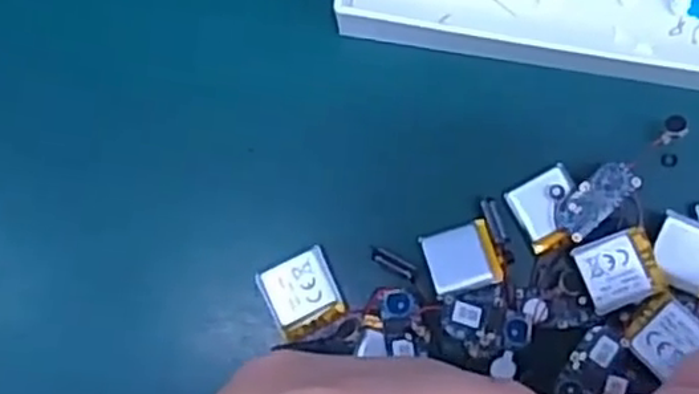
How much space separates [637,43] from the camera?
271 millimetres

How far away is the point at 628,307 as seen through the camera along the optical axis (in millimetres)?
259

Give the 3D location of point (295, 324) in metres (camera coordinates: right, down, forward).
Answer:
(-0.016, 0.038, 0.264)

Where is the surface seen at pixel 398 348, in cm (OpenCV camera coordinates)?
(1.6, 4.5, 25.7)

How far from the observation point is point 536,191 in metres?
0.264

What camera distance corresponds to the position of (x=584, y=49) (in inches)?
10.72

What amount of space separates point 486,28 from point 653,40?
0.056 meters

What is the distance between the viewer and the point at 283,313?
26.3 cm

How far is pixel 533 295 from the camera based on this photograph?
26.2 centimetres

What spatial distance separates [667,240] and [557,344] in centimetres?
4.7

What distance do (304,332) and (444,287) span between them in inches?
1.78

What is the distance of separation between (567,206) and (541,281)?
0.082 ft

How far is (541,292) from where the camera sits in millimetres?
261

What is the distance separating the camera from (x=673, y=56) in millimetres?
270

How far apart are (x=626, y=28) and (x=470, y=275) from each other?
0.320 ft

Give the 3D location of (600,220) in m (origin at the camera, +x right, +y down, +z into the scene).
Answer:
(0.078, 0.007, 0.257)

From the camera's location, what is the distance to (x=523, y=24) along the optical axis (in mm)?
274
